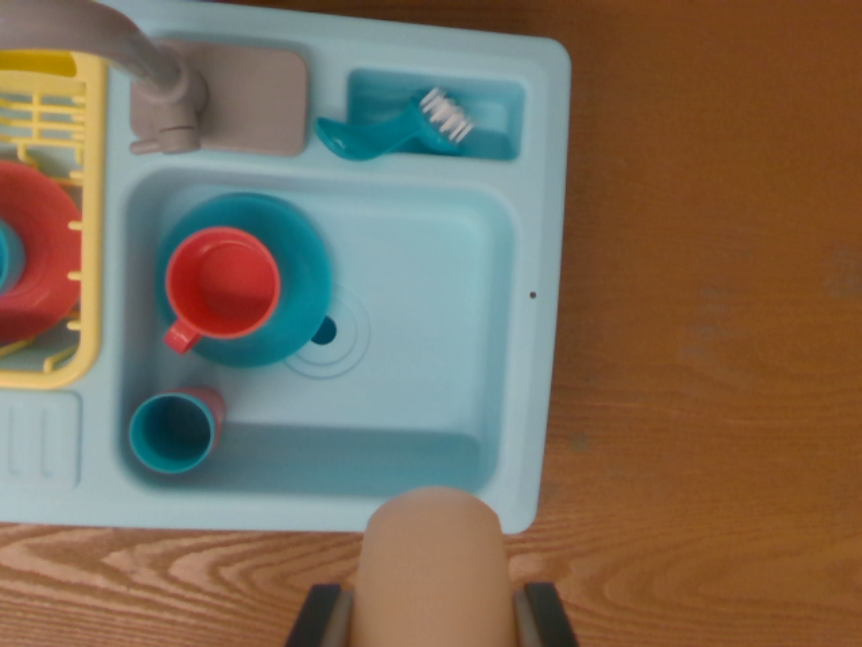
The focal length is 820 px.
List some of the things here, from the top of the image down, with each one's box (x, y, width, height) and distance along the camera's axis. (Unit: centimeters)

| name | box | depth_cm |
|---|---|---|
| light blue toy sink | [0, 0, 570, 532] | 49.9 |
| yellow dish rack | [0, 51, 106, 339] | 44.1 |
| teal scrub brush | [315, 88, 159, 72] | 43.1 |
| red plate | [0, 162, 81, 183] | 45.0 |
| teal bowl | [156, 193, 177, 175] | 47.3 |
| teal cup | [0, 220, 26, 77] | 43.0 |
| red cup | [164, 226, 117, 127] | 47.7 |
| teal cup | [129, 387, 97, 87] | 47.0 |
| red cup | [170, 387, 56, 61] | 45.7 |

